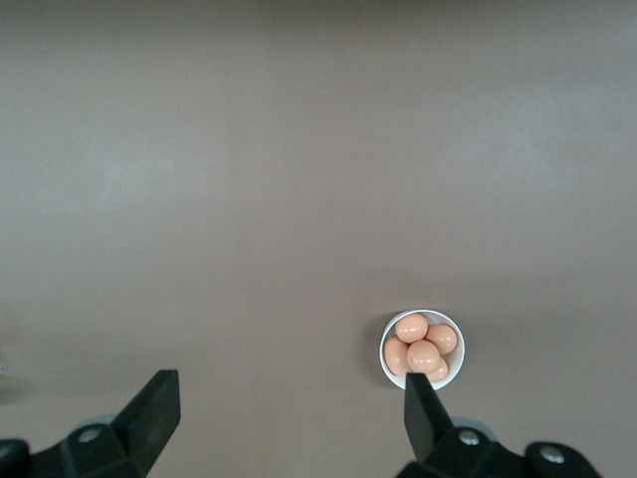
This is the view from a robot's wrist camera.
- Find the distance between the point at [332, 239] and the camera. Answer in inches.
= 21.9
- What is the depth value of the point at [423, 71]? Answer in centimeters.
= 53.7
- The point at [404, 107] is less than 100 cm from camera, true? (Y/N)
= Y
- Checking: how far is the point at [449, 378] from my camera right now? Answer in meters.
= 0.524
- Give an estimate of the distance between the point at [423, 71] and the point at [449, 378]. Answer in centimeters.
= 42.8
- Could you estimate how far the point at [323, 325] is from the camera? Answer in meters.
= 0.566
